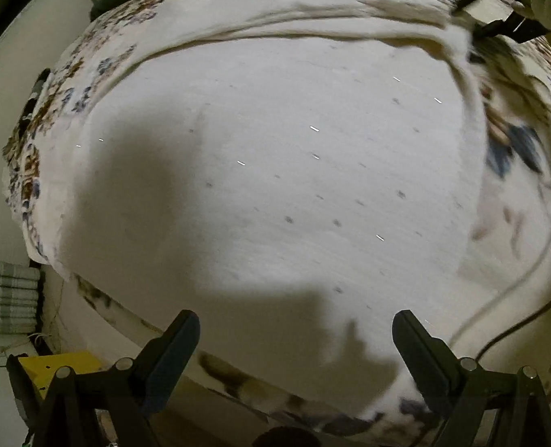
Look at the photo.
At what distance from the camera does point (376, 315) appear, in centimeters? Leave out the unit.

12.6

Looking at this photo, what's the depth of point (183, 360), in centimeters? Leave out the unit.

8.2

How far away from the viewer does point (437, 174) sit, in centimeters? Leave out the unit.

12.5

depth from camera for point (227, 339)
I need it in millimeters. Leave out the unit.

150

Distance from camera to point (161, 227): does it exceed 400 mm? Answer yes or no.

no

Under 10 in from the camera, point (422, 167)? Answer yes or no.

yes

